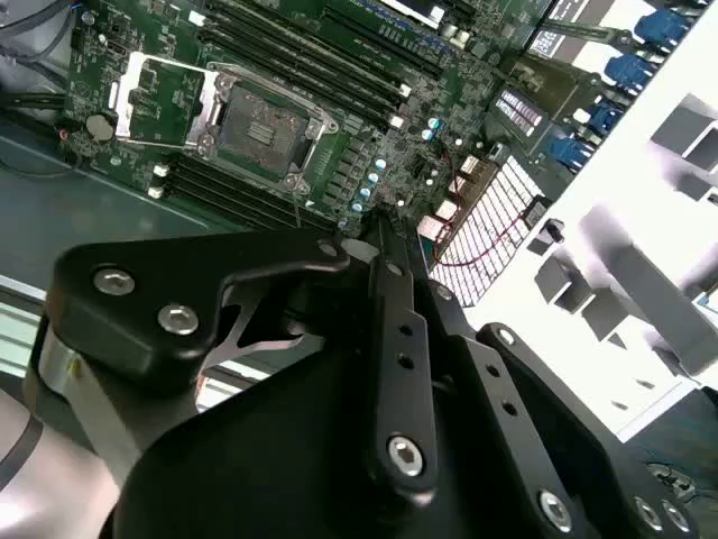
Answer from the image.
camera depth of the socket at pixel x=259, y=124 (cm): 33.4
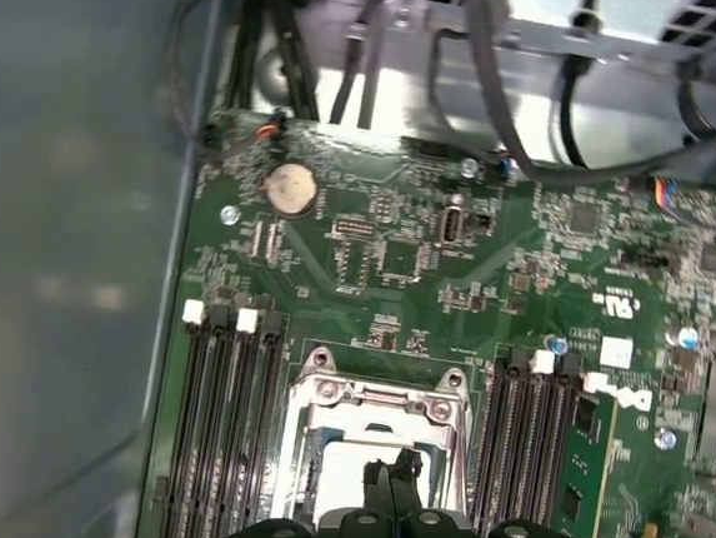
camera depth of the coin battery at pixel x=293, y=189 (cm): 20.2
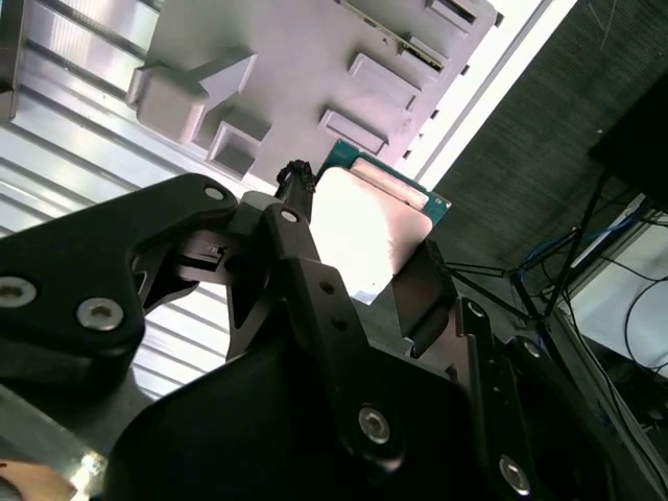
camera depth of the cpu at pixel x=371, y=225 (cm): 14.7
